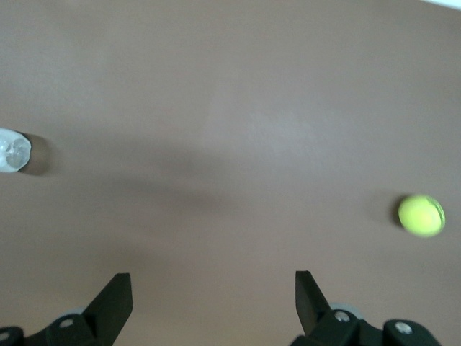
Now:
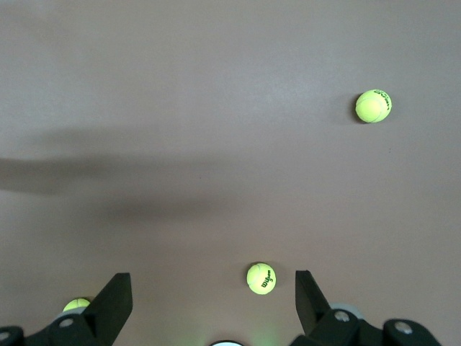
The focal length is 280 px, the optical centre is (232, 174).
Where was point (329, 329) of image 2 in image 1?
on the gripper
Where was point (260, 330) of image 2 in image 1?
out of view
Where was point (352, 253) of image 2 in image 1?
out of view
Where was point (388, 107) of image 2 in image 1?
[441, 226]
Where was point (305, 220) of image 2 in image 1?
hidden
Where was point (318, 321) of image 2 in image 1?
on the gripper
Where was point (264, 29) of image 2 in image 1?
[321, 92]
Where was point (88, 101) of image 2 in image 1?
[93, 111]
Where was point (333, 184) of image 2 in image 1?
[348, 287]
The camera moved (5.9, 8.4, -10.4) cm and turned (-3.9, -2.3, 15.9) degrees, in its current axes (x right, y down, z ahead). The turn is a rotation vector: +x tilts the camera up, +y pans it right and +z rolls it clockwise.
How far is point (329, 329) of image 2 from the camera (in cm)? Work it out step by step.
In image 1: it moves with the camera, so can't triangulate
Estimated depth ≈ 9.9 cm
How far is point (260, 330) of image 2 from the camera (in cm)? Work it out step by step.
In image 1: out of view, so can't triangulate
Estimated depth ≈ 72.3 cm
